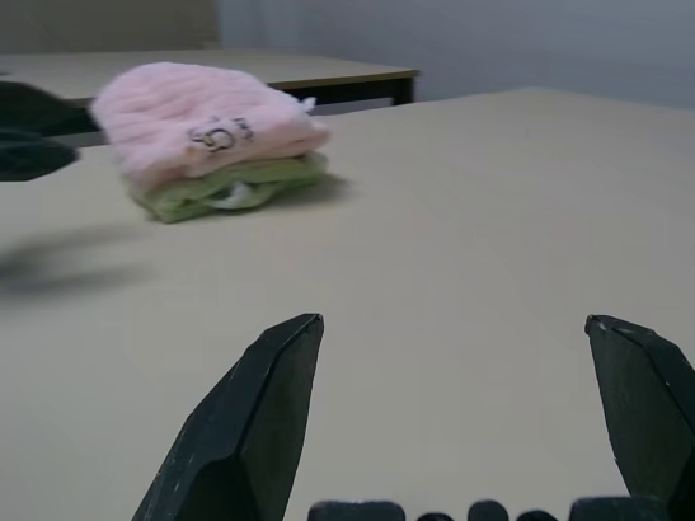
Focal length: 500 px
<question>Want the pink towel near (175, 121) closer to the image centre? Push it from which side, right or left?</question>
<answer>left</answer>
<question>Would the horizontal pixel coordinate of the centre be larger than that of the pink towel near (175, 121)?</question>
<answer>yes</answer>
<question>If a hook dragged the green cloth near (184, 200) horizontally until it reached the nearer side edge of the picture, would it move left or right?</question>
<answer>left</answer>
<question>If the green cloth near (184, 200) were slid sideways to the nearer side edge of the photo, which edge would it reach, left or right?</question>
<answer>left</answer>
